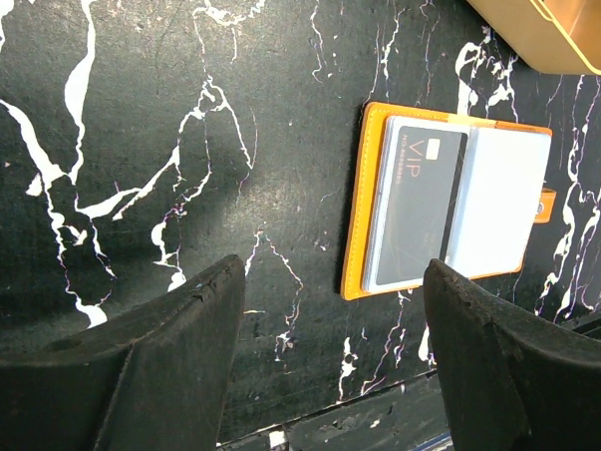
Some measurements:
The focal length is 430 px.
How far would my fingertips travel in a straight line to get to the tan tray near 574,22 (m)? -> 0.242 m
